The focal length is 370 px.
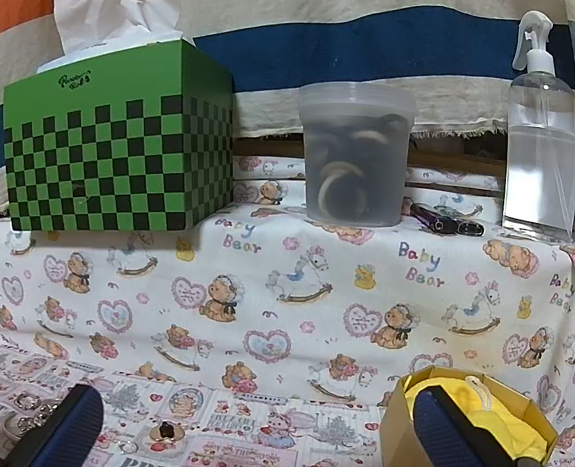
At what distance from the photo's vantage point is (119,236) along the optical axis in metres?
0.27

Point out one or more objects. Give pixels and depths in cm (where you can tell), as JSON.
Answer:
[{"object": "open yellow box", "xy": [410, 456], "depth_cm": 17.0}, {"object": "dish", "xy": [20, 425]}, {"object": "small dark-stoned ring", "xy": [166, 431]}]

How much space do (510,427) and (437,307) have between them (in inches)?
4.20

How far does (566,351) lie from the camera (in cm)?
21.6

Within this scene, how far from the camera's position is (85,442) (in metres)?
0.08

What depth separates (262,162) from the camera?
13.98 inches

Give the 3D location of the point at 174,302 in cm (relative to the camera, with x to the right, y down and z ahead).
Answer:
(-8.7, 5.2, 27.0)

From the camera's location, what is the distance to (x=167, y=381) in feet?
0.93

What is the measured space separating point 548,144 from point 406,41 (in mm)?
150

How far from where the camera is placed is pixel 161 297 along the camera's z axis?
10.64 inches

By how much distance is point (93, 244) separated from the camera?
10.61 inches

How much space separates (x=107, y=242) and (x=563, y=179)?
0.39m

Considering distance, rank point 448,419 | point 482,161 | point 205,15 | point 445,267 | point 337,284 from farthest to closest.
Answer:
point 482,161 > point 205,15 > point 337,284 > point 445,267 > point 448,419

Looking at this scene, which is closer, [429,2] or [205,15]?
[429,2]

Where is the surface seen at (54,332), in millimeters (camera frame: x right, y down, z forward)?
(-224, 90, 292)

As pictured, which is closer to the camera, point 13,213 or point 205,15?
point 13,213

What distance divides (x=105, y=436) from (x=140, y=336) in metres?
0.09

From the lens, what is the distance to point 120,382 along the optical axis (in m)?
0.28
